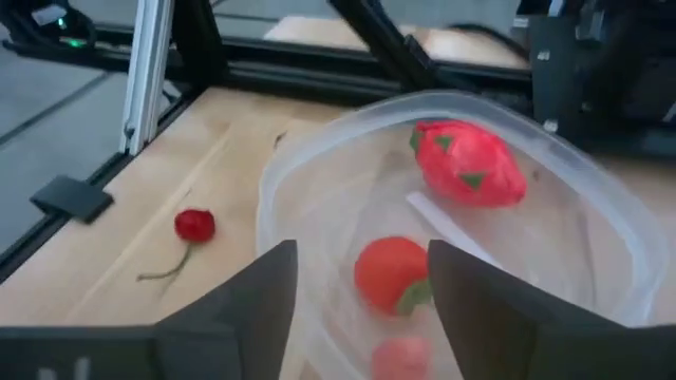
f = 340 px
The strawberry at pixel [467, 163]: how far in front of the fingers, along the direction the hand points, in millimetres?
about 95 millimetres
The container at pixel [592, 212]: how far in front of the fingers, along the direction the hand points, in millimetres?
about 110 millimetres
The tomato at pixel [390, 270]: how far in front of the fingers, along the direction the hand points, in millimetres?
about 46 millimetres
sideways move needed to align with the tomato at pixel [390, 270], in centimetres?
1.6 centimetres to the right
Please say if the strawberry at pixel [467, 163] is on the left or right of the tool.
right
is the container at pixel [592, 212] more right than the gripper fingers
yes
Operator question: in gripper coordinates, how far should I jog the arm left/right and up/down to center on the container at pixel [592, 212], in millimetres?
160 millimetres to the right / 36 millimetres down
